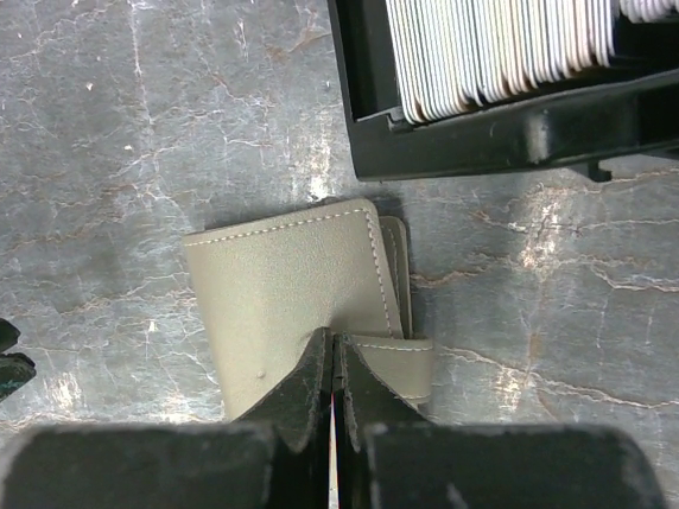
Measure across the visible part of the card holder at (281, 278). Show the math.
Actual size ≈ 7.8 cm
Edges: (209, 340), (409, 296)
Apparent size = √((409 − 209)² + (340 − 296)²) = 205 px
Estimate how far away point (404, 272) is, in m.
0.157
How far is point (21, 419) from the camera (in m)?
0.243
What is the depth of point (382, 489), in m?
0.033
